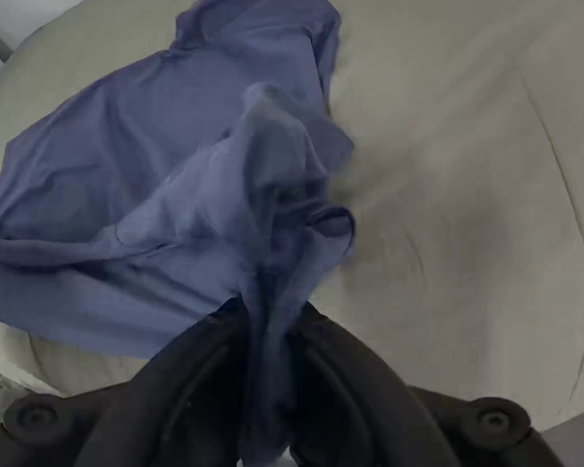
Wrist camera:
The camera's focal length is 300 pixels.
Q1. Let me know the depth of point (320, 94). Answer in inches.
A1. 9.1 inches

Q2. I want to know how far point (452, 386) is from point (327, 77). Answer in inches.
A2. 10.0 inches

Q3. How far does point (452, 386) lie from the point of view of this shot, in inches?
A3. 6.1 inches

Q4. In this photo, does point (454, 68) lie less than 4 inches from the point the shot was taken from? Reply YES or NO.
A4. NO

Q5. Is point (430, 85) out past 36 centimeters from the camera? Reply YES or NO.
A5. NO

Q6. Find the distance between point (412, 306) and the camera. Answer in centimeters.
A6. 17.6 centimeters

